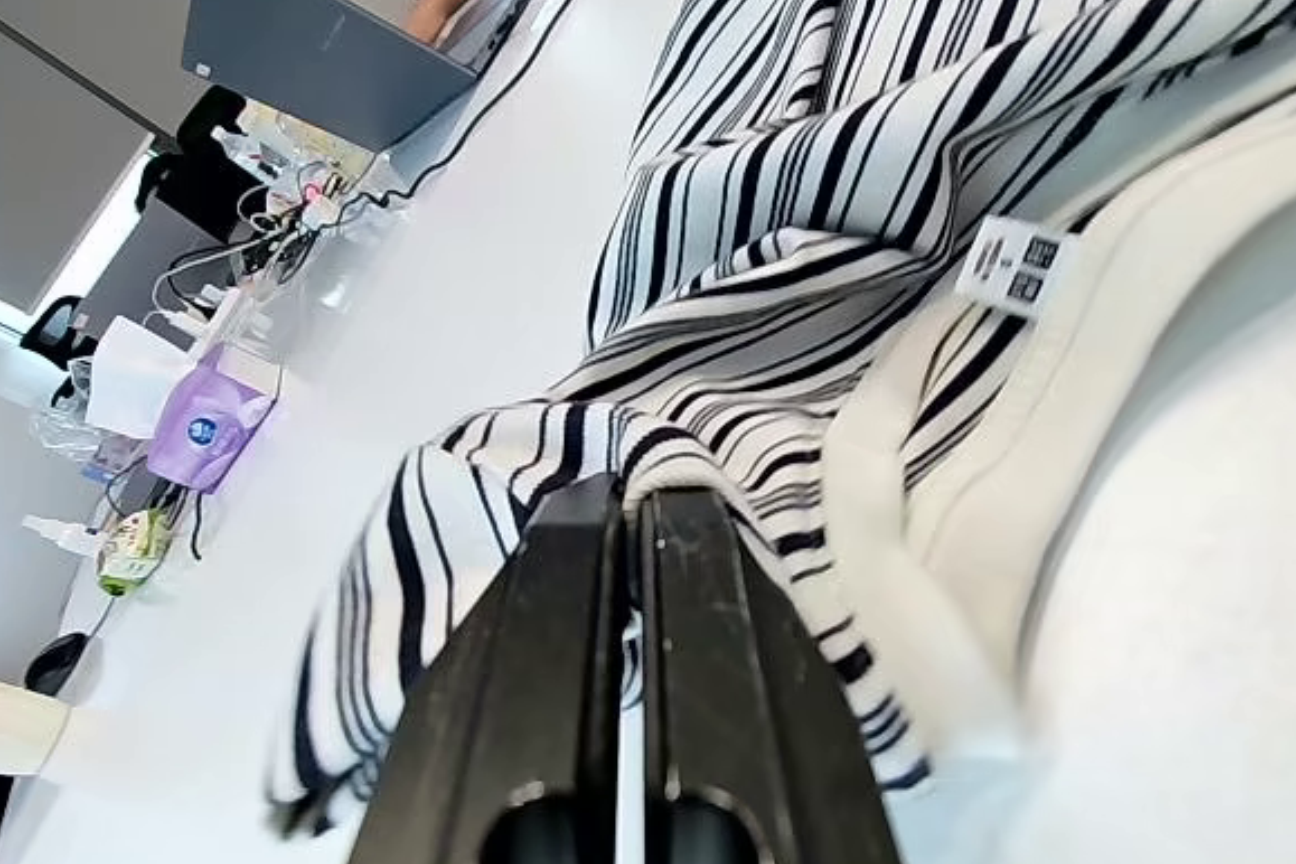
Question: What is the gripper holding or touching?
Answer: Black-and-white striped fabric

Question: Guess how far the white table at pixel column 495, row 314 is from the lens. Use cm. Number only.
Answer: 37.8

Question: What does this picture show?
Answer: A black gripper works at a white tabletop with fabric on it, with a laptop, cables and other clutter in the background.

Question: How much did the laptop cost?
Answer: I can't tell its price from the photo.

